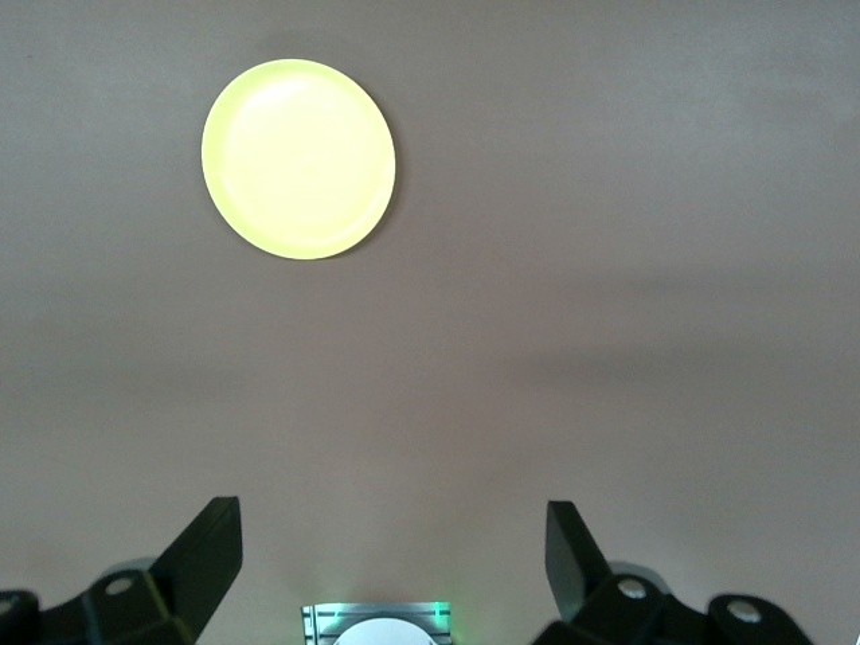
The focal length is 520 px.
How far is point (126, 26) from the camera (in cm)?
47.4
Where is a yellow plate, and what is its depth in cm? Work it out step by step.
Pixel: (297, 140)
Edges: (298, 59), (298, 258)
Size in pixels = 258 - 59 = 199 px
True size: about 18.6 cm
Depth = focal length * true size / size in pixels = 520 * 18.6 / 199 = 48.6 cm
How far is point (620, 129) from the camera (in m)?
0.51
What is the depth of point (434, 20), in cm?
48.0
